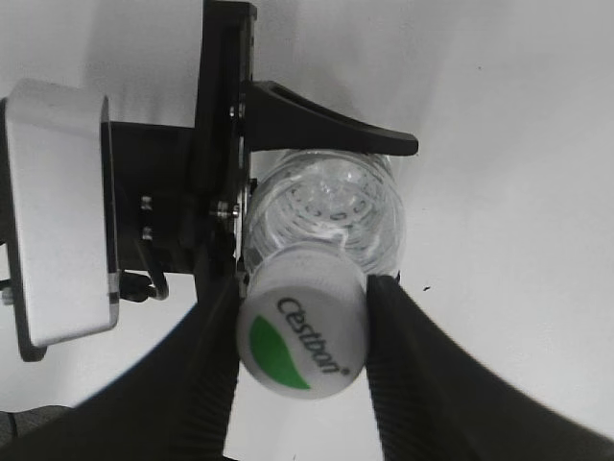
Operator: How far ahead of the fingertips, along the approach axis, is the bottle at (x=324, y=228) in m? Round it. Format: JSON
Robot: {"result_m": 0.05}
